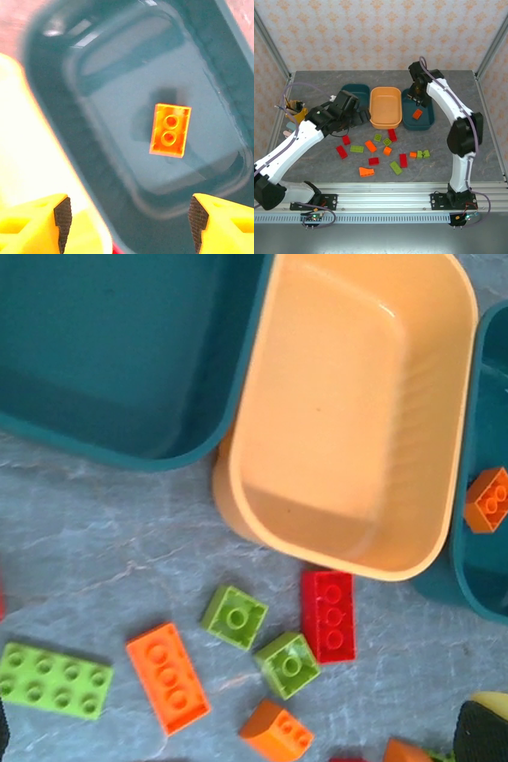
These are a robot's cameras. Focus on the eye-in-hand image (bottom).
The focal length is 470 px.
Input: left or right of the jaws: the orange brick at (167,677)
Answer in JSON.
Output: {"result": "left"}
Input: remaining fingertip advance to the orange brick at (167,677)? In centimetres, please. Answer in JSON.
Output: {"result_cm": 16.1}
